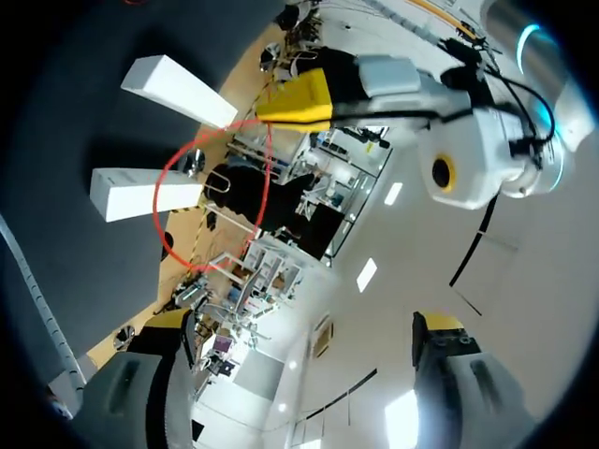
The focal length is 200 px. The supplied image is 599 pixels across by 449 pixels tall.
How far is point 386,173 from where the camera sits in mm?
5628

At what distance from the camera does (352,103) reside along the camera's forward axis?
88mm

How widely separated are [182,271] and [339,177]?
506.7 centimetres

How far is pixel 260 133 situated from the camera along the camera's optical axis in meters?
2.36

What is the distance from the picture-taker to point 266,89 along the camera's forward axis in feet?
5.95

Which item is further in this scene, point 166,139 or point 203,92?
point 166,139

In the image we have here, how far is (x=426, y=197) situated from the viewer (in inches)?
110.88

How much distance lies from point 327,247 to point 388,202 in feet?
10.29

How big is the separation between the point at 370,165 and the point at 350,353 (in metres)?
5.17

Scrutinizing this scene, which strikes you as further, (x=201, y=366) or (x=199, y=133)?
(x=201, y=366)

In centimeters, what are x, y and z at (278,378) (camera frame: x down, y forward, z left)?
(446.1, 461.0, 78.0)

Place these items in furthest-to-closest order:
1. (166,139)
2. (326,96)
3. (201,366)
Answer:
1. (201,366)
2. (166,139)
3. (326,96)

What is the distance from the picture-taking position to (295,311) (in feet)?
16.75

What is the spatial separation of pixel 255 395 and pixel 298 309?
9.354 ft

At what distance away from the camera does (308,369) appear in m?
3.51

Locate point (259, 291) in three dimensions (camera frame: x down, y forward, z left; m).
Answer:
(1.624, 4.853, 1.163)

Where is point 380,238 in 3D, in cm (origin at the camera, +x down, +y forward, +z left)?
(22.0, 402.4, -162.8)

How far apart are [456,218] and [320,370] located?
11.024 feet

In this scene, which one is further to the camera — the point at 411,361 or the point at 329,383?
the point at 329,383

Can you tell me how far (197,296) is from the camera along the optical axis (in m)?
2.27

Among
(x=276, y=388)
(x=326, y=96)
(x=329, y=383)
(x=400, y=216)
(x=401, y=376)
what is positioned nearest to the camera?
(x=326, y=96)

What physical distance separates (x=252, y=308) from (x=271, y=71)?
4917 mm

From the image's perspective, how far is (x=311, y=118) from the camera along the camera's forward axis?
0.11 metres
